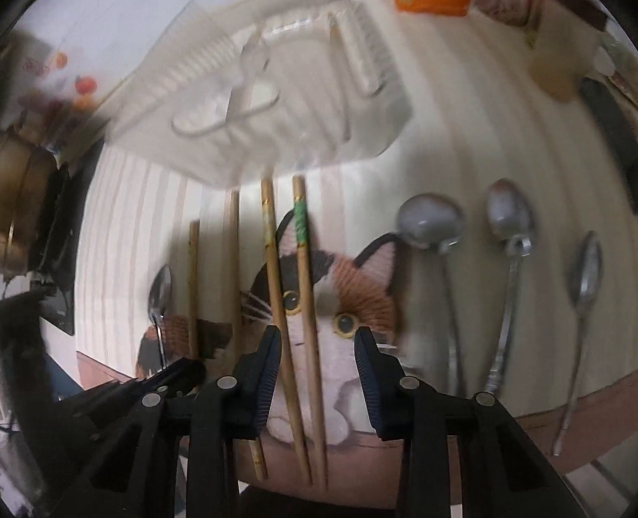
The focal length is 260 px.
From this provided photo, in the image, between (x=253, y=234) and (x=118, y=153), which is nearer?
(x=253, y=234)

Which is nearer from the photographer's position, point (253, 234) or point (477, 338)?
point (477, 338)

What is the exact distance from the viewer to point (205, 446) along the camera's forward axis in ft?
0.157

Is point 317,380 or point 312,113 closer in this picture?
point 312,113

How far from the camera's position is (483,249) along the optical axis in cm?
13.5

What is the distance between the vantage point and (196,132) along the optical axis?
118 mm

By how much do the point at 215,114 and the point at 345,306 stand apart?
0.770 feet

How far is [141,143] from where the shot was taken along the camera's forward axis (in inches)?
4.47

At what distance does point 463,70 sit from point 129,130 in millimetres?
250

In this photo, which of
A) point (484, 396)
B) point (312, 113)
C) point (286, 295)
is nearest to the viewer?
point (484, 396)

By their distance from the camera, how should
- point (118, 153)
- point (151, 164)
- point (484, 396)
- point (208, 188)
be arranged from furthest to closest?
point (118, 153) > point (151, 164) > point (208, 188) > point (484, 396)

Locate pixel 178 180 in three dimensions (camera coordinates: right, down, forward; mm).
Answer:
(-140, -80, 228)

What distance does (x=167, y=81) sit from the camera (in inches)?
11.96

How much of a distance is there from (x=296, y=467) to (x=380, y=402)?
13.3 centimetres

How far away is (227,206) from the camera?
0.652 ft

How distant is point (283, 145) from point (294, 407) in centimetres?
16.8

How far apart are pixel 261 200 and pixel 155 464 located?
17.7 cm

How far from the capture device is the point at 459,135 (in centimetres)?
15.0

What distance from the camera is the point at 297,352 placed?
0.160 m

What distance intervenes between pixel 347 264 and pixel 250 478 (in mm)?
190

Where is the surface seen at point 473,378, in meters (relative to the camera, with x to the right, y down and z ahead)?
(0.092, 0.070, 0.123)

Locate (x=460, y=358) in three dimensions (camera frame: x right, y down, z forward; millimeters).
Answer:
(83, 57, 128)

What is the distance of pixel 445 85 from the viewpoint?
0.159 meters
